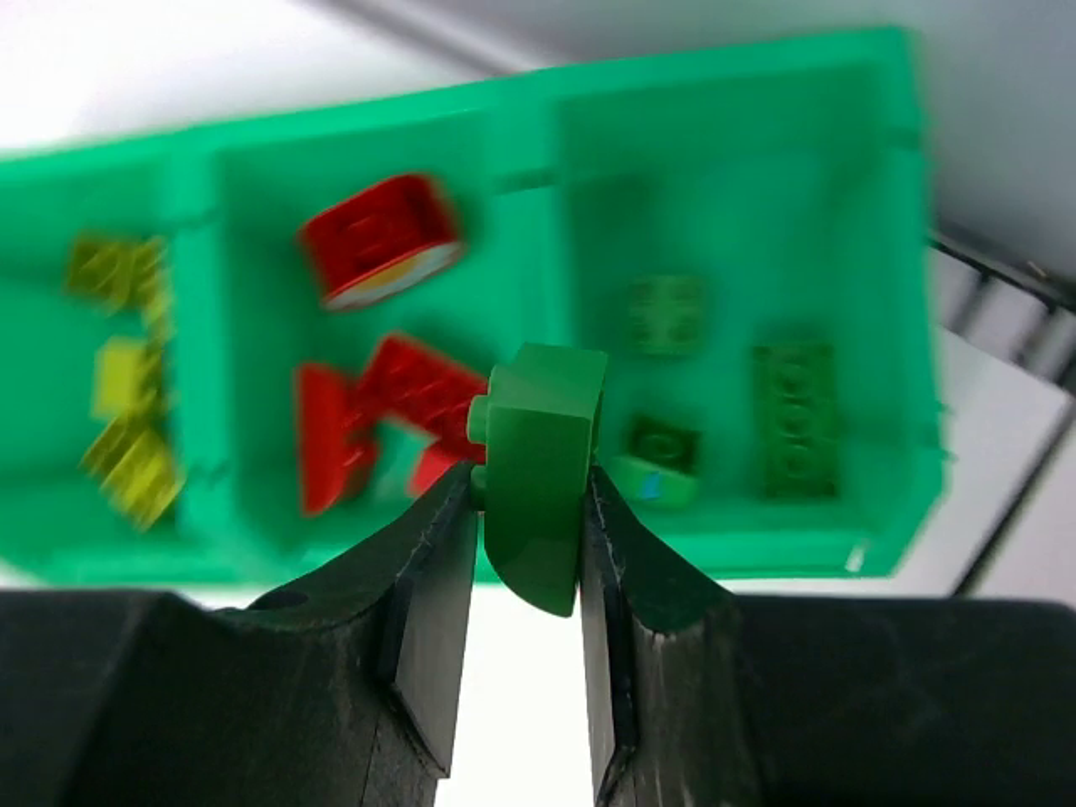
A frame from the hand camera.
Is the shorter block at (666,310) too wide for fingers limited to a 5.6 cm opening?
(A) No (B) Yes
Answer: A
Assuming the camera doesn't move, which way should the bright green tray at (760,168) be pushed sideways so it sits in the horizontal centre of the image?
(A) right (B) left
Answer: B
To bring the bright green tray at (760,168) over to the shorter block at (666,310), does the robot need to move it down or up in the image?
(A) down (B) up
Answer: A
